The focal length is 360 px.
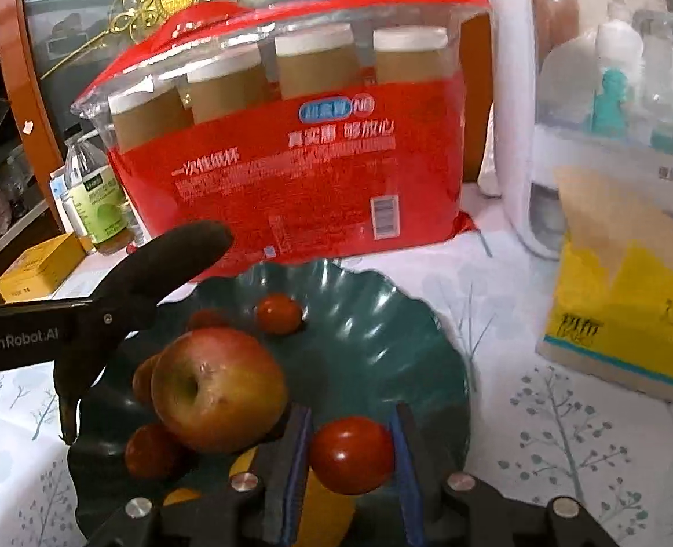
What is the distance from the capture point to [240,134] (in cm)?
22.5

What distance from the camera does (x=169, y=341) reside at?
240 mm

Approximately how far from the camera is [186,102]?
0.229 m

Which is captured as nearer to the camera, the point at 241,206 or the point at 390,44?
the point at 390,44

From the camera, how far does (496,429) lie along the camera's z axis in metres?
0.158

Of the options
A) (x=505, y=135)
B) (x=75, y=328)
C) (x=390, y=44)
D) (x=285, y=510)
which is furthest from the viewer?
(x=505, y=135)

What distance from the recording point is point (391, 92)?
0.213m

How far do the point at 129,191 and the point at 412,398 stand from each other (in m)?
0.259

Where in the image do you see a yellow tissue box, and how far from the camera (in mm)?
[639,318], 136 mm

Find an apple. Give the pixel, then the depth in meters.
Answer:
(219,387), 0.138 meters

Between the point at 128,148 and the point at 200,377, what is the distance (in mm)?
191

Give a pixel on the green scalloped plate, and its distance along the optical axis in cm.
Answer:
(408, 329), 20.5 cm

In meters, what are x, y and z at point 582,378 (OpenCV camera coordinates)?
(0.148, 0.058, 0.168)

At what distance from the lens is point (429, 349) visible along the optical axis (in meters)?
0.188

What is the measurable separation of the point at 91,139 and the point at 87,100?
19.3cm

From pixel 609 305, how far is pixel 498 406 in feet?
0.276

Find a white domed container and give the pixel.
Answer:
(639,98)

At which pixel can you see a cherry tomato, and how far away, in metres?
(353, 463), 0.092 metres

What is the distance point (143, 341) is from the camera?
23.4cm

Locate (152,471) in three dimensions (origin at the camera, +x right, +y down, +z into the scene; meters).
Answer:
(-0.098, 0.098, 0.144)

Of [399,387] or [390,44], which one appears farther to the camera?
[390,44]

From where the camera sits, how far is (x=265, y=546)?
0.055 metres
